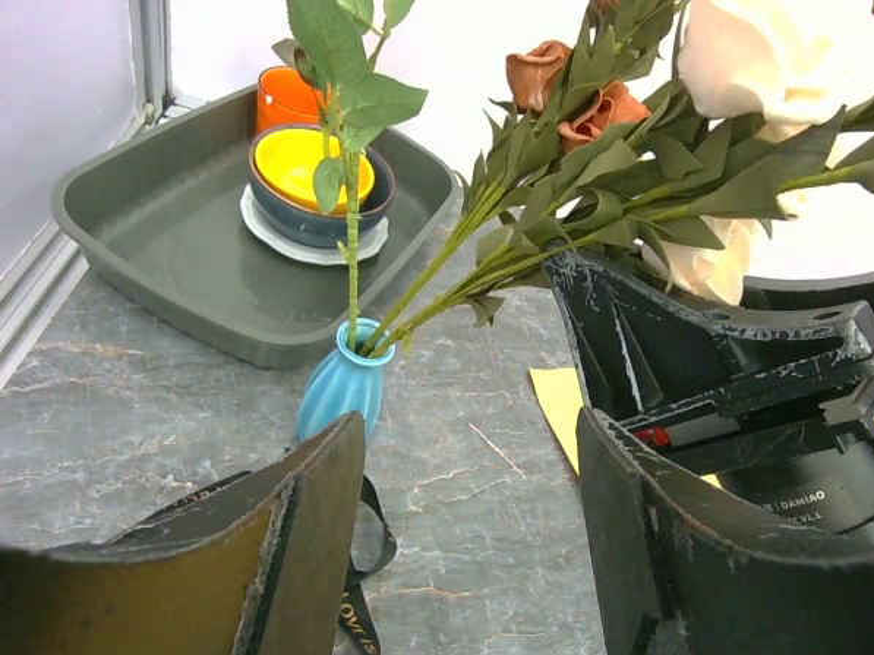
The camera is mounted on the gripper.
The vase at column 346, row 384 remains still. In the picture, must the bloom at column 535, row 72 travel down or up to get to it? down
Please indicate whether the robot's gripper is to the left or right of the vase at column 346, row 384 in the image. right
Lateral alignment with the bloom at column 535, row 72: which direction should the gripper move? right
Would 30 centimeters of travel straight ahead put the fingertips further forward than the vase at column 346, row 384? Yes
